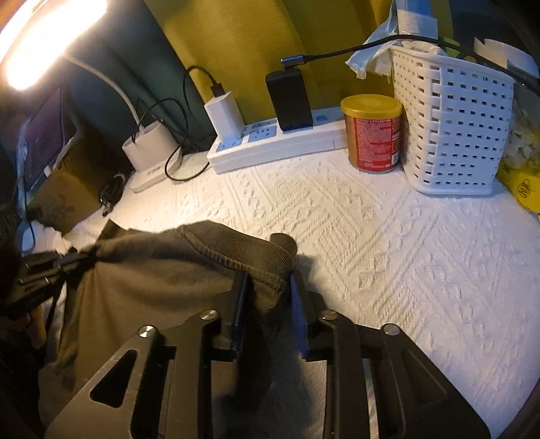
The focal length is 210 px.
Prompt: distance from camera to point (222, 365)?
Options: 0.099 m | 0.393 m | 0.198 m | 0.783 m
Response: 0.099 m

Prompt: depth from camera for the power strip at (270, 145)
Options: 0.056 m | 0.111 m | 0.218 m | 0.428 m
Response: 0.218 m

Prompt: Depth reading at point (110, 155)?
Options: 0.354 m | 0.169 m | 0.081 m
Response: 0.354 m

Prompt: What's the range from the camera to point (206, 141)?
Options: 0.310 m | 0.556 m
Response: 0.310 m

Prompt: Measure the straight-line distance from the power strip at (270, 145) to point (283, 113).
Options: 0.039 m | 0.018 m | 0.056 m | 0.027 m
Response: 0.039 m

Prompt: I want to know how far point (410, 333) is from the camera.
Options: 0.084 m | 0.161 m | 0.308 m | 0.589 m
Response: 0.084 m

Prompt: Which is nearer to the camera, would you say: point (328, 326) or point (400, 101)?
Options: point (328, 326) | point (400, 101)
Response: point (328, 326)

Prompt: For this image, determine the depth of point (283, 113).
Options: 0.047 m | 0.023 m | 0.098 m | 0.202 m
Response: 0.202 m

